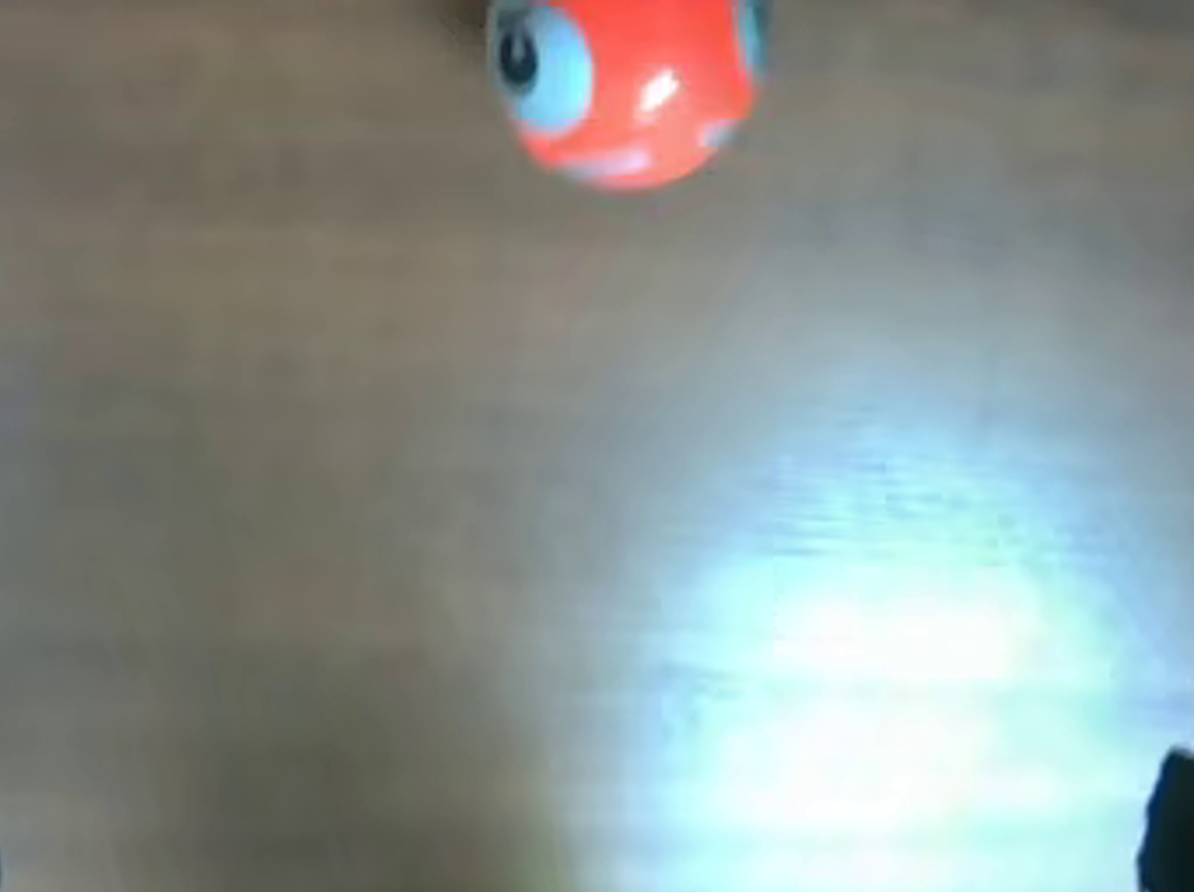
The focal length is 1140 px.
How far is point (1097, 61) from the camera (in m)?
0.29
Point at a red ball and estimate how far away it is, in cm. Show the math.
Location: (632, 8)
Endpoints: (488, 40), (761, 40)
Size in the image = 761 - 488 = 273 px
Physical size ~ 5.7 cm
Depth = focal length * physical size / size in the image = 1140 * 5.7 / 273 = 23.8 cm
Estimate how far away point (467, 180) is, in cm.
28.9
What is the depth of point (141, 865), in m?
0.35
